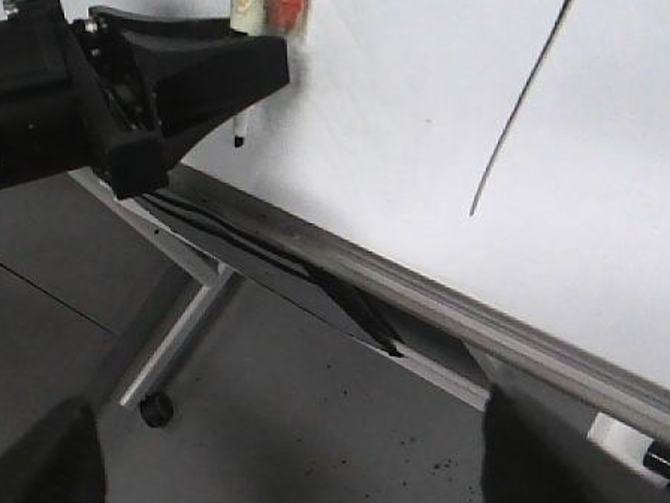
If I drew a straight line from the point at (217, 23) to the point at (409, 78), how long would it be (millimeters)? Format: JSON
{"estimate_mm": 88}
How far does the point at (409, 78) lie from the point of view of this shot (millimeters)? Format: JSON
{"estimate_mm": 287}
what depth is the point at (130, 367) at
I need it in millimeters. Format: JSON
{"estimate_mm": 1429}
Ranking the point at (420, 98) and the point at (377, 458) by distance from the camera, which comes out farther? Format: JSON
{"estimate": "point at (377, 458)"}
how far the point at (422, 98) from the point at (377, 458)
I need it in millimeters. Format: JSON
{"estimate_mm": 993}
how far apart the point at (359, 12) and the point at (420, 98)
I need it in millimeters. Format: JSON
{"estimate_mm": 43}
How far away does the point at (359, 12) sit from the point where this was shot (millimeters)? Format: JSON
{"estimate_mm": 292}
Would you say the point at (217, 23) lies more than 690 mm from where the camera is? Format: JSON
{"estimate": false}
